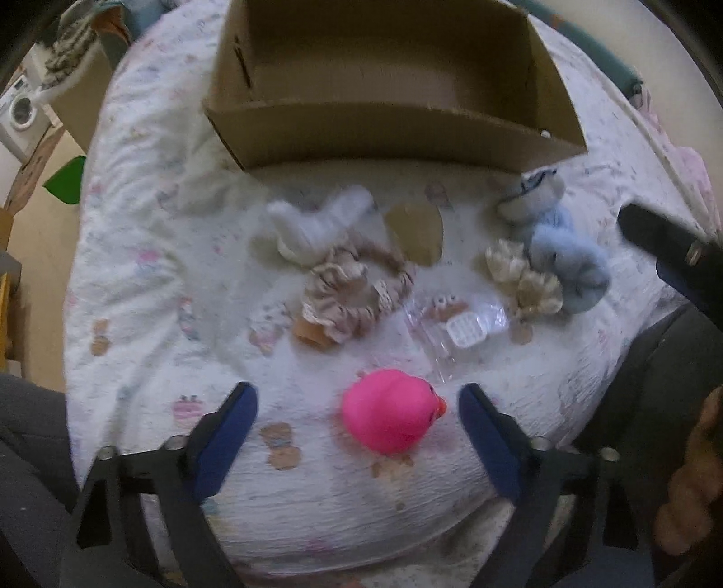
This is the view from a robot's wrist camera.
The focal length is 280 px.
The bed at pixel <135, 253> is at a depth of 15.7 cm.
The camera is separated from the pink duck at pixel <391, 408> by 11.7 cm.
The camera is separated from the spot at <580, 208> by 21.6 cm.
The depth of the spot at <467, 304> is 17.6 cm.
